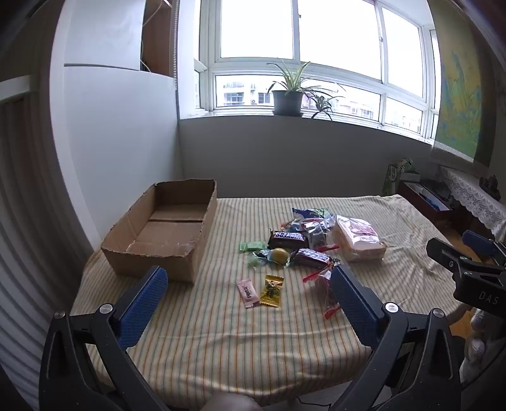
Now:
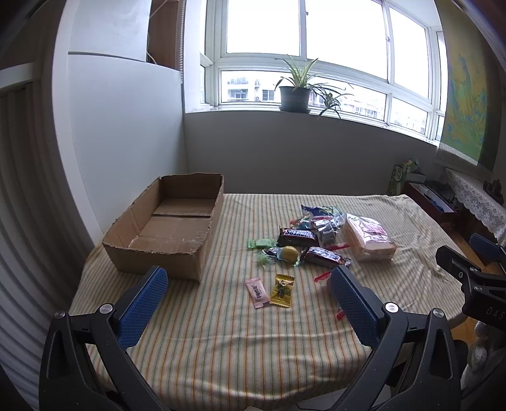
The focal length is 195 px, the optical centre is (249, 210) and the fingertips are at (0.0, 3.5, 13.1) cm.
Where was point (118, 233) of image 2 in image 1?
[115, 238]
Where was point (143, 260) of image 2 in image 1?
[139, 264]
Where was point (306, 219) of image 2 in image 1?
[296, 221]
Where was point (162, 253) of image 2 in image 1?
[156, 256]
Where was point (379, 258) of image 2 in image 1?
[369, 258]
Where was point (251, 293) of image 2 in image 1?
[241, 294]
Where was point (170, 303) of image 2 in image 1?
[165, 303]
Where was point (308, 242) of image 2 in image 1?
[298, 244]
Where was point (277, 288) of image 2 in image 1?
[266, 288]
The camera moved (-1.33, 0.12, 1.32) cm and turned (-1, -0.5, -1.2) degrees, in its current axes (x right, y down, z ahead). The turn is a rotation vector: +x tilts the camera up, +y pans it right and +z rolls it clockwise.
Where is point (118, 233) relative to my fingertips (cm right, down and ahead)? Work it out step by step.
In image 1: (115, 238)
Lens distortion: too large to triangulate
Depth by eye ~ 27.4 cm
Right of the camera ~ -22.3 cm
Down from the camera ~ 4.0 cm
Offset = (right, down, depth) - fingertips = (-22.3, 4.0, 27.4) - (0.0, 3.5, 13.1) = (-22.3, 0.5, 14.3) cm
Is that point where the fingertips would close? no
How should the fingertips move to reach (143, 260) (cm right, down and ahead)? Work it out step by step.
In image 1: (139, 264)
Lens distortion: too large to triangulate
Depth by eye ~ 23.2 cm
Right of the camera ~ -14.5 cm
Down from the camera ~ 7.0 cm
Offset = (right, down, depth) - fingertips = (-14.5, 7.0, 23.2) - (0.0, 3.5, 13.1) = (-14.5, 3.5, 10.1) cm
Is that point where the fingertips would close? no
